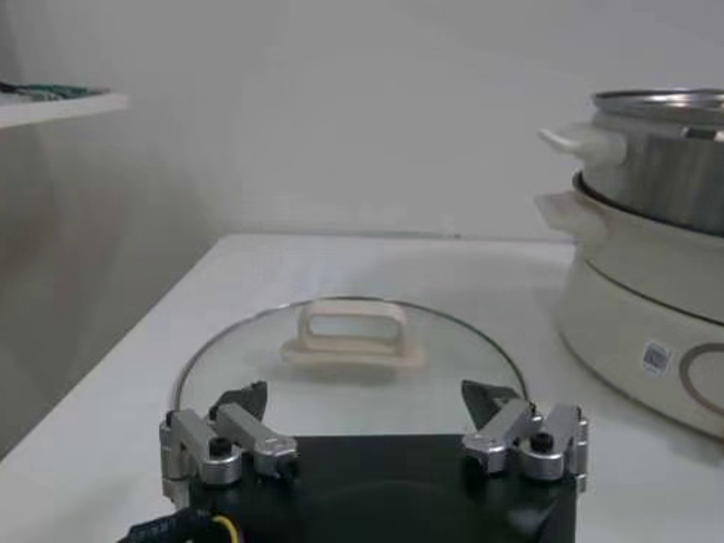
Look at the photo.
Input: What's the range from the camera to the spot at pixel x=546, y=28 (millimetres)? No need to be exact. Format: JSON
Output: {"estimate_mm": 630}
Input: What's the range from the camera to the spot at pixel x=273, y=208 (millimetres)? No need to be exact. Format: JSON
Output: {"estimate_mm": 751}
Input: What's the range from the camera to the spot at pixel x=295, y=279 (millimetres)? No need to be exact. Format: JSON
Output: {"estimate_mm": 601}
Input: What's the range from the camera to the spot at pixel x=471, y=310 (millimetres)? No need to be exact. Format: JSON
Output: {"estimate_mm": 533}
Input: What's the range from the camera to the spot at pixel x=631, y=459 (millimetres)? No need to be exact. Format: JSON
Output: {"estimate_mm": 334}
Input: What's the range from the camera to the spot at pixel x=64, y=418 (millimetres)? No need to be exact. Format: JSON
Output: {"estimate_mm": 355}
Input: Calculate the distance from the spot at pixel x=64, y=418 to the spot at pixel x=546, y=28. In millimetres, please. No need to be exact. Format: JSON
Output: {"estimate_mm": 679}
